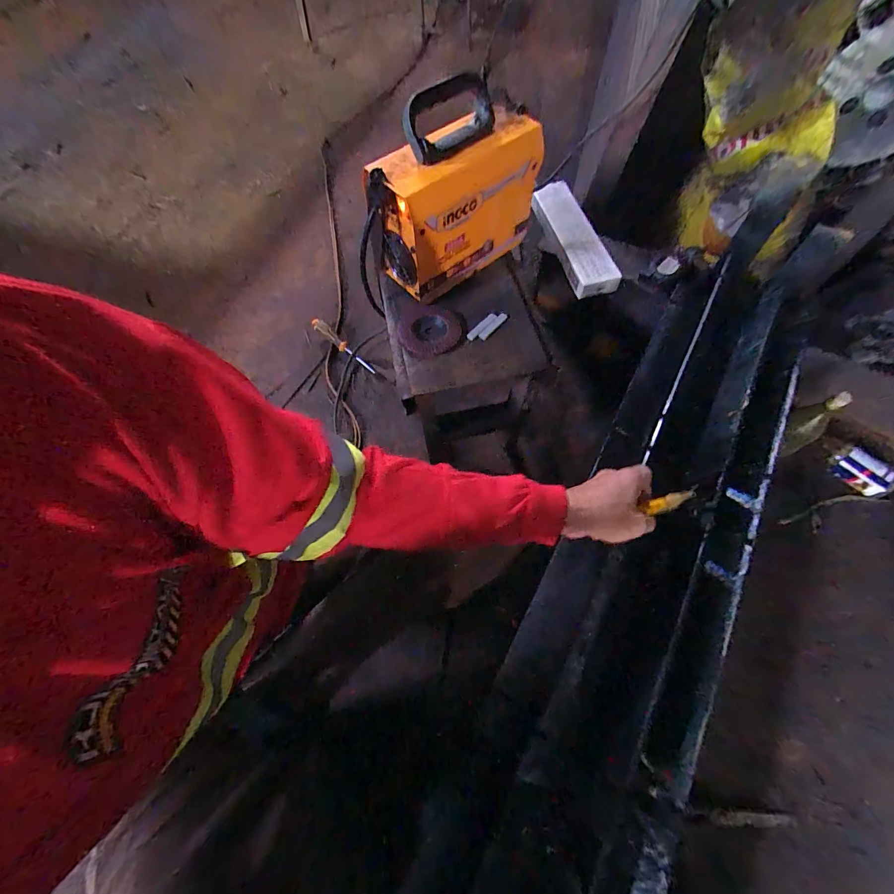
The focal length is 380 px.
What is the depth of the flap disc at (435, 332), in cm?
61.4
